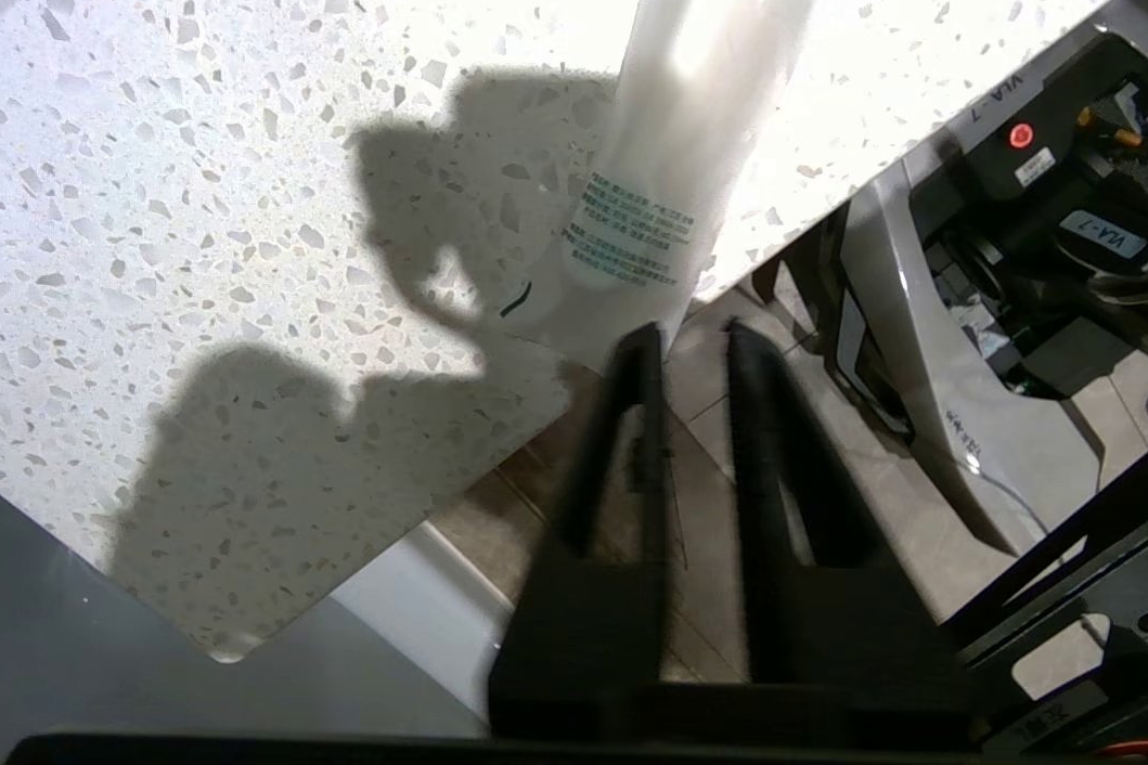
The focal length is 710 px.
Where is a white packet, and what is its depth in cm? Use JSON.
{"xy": [717, 31], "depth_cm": 12.8}
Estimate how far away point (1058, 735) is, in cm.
21.4
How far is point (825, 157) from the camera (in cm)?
15.2
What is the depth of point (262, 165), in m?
0.15
